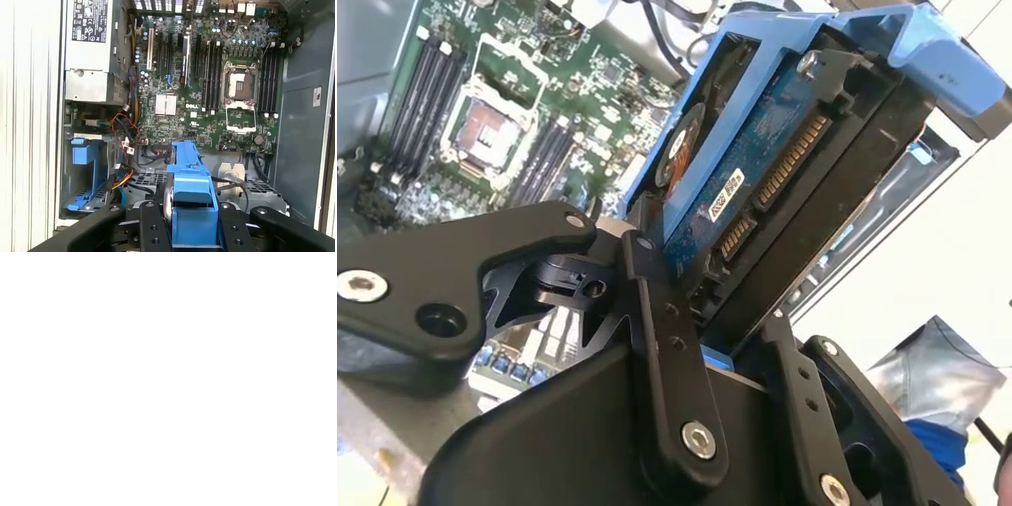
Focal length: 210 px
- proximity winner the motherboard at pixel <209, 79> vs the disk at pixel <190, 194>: The disk.
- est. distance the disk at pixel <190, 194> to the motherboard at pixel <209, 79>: 38.2 centimeters.
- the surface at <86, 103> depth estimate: 36.4 centimeters.
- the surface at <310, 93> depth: 36.2 centimeters.
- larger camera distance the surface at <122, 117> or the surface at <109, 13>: The surface at <122, 117>.
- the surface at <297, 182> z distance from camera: 37.4 centimeters.
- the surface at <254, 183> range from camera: 45.2 centimeters.
